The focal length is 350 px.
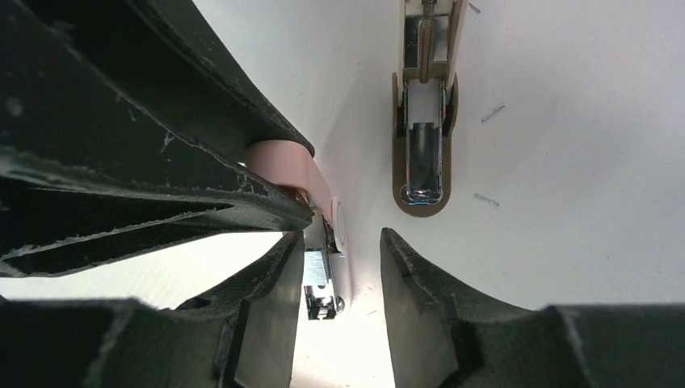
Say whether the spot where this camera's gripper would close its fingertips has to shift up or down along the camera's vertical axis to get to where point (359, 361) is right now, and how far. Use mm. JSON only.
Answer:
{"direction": "down", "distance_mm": 72}

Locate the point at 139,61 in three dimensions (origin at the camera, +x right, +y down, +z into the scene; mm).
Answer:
(-45, -29, 75)

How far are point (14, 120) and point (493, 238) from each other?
0.173 metres

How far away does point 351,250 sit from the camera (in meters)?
0.179

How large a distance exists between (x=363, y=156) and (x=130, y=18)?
12.0cm

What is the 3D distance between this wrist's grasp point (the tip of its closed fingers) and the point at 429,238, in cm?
5.0

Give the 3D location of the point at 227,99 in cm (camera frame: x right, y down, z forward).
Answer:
(-3.0, -2.4, 8.9)

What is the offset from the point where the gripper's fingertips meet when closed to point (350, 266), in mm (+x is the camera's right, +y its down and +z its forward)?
(4, 20, 30)

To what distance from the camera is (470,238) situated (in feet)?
0.559

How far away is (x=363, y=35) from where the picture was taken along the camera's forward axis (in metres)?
0.167

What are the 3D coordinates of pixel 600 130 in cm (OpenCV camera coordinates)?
(11.7, -2.9, 15.8)

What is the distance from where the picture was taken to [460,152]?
16.7 centimetres

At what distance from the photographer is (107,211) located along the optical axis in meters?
0.081

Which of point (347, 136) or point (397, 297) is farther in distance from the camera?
point (347, 136)

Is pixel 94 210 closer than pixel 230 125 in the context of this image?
Yes

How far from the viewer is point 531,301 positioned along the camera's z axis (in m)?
0.170

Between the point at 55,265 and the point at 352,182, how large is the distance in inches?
4.69

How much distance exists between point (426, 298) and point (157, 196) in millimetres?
58

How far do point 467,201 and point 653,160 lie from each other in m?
0.084

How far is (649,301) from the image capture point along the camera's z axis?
0.163m

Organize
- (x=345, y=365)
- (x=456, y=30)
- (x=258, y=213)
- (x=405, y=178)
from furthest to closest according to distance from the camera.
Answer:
1. (x=345, y=365)
2. (x=405, y=178)
3. (x=456, y=30)
4. (x=258, y=213)

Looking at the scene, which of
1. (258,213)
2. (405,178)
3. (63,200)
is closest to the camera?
(63,200)

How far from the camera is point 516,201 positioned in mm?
166

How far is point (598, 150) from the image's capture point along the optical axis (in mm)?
159

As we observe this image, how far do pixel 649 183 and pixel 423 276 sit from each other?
5.45 inches

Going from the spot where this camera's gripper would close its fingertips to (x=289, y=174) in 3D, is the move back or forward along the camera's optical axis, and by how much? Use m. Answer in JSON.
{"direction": "back", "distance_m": 0.043}
